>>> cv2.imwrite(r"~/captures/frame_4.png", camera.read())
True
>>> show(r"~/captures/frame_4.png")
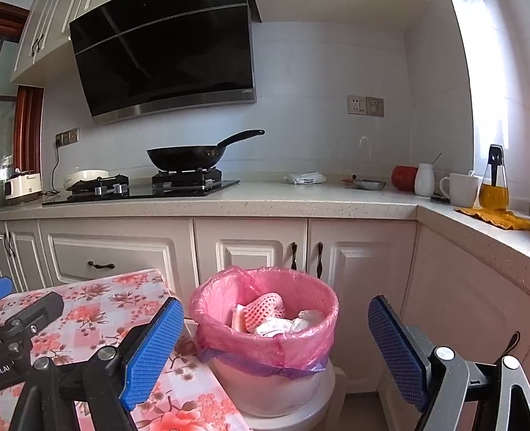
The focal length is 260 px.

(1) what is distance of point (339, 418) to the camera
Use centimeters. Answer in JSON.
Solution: {"value_cm": 72.4}
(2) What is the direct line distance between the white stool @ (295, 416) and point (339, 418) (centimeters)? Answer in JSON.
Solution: {"value_cm": 57.4}
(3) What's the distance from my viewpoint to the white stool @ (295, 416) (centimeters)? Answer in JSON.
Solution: {"value_cm": 37.1}
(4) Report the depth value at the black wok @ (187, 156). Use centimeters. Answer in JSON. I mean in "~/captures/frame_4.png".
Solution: {"value_cm": 84.3}
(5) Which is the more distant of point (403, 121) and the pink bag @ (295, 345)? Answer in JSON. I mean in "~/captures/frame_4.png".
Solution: {"value": "point (403, 121)"}
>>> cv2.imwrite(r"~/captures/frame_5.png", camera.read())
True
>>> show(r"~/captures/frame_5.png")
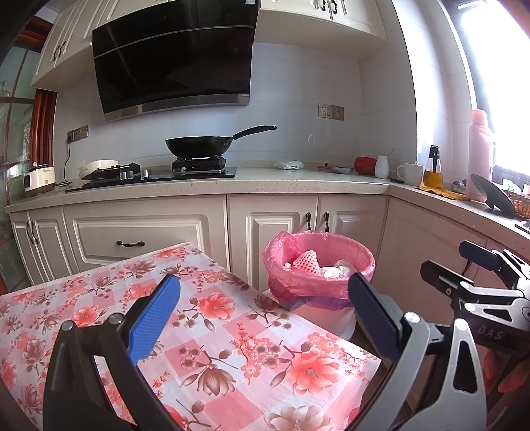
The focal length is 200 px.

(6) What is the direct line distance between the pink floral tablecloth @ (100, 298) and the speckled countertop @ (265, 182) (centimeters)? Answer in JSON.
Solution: {"value_cm": 54.5}
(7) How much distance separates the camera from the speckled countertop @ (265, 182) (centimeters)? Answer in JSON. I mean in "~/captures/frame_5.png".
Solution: {"value_cm": 59.7}
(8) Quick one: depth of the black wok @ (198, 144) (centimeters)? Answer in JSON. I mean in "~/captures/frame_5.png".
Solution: {"value_cm": 74.6}
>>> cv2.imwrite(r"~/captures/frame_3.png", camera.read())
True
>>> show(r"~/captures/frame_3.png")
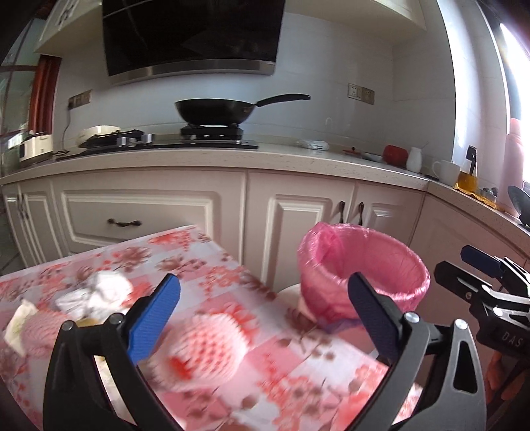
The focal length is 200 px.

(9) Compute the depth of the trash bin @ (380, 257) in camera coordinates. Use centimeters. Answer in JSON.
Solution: {"value_cm": 40.5}
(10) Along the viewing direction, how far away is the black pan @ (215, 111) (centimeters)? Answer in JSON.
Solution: {"value_cm": 60.0}
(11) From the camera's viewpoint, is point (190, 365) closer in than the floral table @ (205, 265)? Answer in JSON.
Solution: {"value": true}
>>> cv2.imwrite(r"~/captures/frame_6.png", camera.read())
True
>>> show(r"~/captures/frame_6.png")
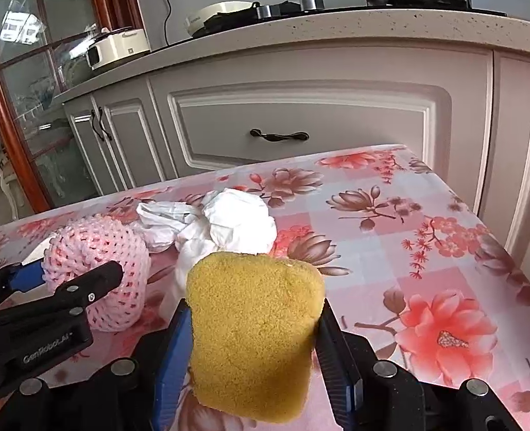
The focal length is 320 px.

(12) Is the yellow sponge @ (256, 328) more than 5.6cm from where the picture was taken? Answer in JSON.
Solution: {"value": true}
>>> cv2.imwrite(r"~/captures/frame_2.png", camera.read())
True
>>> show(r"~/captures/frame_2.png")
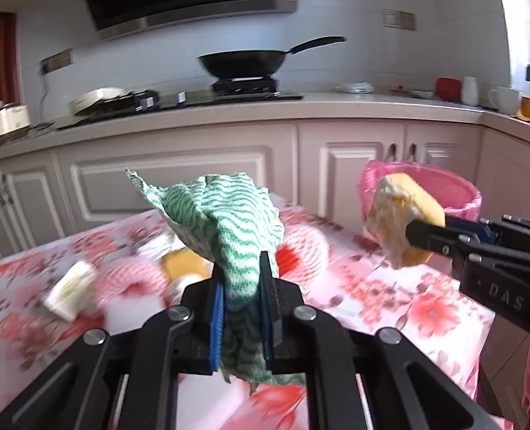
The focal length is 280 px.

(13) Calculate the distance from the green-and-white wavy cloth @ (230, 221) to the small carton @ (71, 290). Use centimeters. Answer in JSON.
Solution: {"value_cm": 33.5}
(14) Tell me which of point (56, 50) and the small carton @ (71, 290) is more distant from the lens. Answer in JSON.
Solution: {"value": "point (56, 50)"}
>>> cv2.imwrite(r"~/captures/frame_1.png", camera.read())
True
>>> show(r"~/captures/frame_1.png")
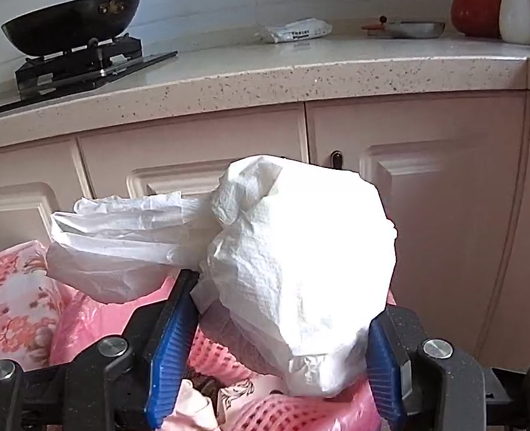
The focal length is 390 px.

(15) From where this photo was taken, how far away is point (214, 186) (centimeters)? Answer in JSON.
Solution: {"value_cm": 48.4}
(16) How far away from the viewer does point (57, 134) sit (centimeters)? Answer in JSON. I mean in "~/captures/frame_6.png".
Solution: {"value_cm": 136.8}
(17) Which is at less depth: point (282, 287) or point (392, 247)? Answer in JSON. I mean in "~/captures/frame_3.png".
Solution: {"value": "point (392, 247)"}
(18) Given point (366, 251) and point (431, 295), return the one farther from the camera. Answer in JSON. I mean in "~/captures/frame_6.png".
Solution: {"value": "point (366, 251)"}
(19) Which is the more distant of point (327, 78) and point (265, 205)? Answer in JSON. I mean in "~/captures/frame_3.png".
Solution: {"value": "point (327, 78)"}
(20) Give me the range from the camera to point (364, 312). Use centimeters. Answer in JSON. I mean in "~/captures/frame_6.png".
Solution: {"value_cm": 21.1}
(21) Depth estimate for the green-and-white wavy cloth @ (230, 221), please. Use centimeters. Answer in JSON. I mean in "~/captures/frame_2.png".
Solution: {"value_cm": 10.9}
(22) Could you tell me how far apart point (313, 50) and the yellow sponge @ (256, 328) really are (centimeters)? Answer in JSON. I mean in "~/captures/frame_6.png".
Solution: {"value_cm": 45.5}
